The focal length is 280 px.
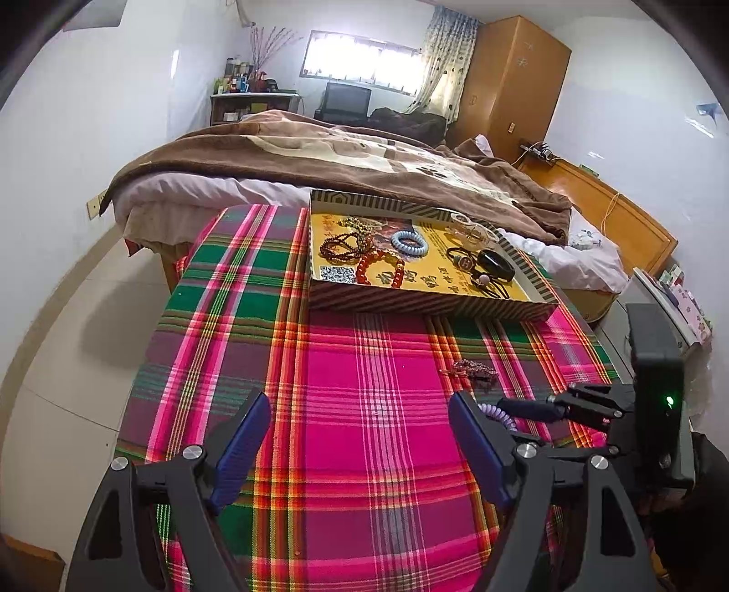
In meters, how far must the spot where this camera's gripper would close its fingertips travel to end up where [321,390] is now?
0.076

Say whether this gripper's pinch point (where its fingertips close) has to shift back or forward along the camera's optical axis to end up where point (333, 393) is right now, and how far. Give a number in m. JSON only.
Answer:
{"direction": "forward", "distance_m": 0.069}

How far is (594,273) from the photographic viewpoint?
784 millimetres

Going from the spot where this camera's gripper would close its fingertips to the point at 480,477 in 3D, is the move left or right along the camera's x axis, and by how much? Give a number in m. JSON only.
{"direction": "right", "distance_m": 0.041}

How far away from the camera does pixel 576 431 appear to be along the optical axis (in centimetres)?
21.0

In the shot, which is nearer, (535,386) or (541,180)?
(535,386)

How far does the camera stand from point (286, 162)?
27.48 inches

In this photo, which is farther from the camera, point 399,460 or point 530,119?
point 530,119

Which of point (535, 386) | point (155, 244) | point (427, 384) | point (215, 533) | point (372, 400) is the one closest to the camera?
point (215, 533)

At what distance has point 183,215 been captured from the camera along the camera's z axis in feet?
1.690

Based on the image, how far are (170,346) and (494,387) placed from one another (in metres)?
0.286

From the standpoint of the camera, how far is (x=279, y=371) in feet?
0.662

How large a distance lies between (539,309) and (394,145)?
1632mm

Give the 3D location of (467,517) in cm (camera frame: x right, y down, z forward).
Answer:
(7.2, 13.5, 14.5)

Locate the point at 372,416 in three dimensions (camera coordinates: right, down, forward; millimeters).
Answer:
(8, 70, 192)

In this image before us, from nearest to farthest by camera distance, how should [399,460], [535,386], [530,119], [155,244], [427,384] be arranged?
[399,460] → [427,384] → [535,386] → [155,244] → [530,119]

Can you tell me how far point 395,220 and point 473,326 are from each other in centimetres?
23.1

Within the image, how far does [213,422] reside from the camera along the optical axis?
159 millimetres

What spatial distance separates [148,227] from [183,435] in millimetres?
607

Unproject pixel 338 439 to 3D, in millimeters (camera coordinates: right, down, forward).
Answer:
(-15, 80, 174)

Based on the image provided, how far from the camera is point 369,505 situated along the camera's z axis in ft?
0.475

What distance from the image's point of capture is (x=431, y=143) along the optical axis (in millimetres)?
2091

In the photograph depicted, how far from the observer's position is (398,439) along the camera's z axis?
183 mm

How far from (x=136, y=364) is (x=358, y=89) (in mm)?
2692

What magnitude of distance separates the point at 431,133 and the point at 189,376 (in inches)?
104.27

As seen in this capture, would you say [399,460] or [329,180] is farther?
[329,180]

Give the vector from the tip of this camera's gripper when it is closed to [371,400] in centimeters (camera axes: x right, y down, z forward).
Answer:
(0.8, 2.6, 7.1)
